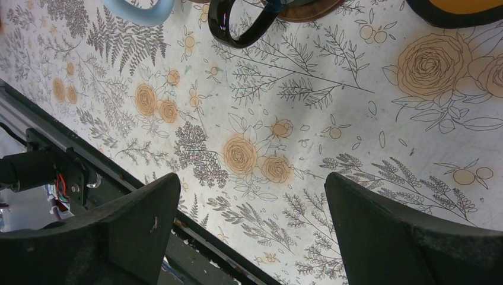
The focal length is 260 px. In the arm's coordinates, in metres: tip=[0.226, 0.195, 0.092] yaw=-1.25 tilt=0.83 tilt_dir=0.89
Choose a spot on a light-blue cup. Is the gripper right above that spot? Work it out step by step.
Light-blue cup: pixel (150, 17)
Where the gripper would land: (305, 149)
Offset right in the picture ≈ -0.128 m
Offset up in the picture ≈ 0.114 m
Picture right, in the arm's axes = (cos(yaw), sin(yaw)) = (cos(-1.25), sin(-1.25)) = (0.315, -0.949)
Picture up, in the arm's axes = (-sin(yaw), cos(yaw)) = (0.949, 0.315)
Move = offset right * picture right + offset up * picture up = -0.128 * (0.315, -0.949) + 0.114 * (0.949, 0.315) = (0.068, 0.157) m
Goal = tip + move = (0.226, 0.195) + (0.068, 0.157) = (0.294, 0.352) m
Length of the move = sqrt(0.068^2 + 0.157^2) = 0.171 m
Lined up (within 0.02 m)? 0.171 >= 0.02, so no
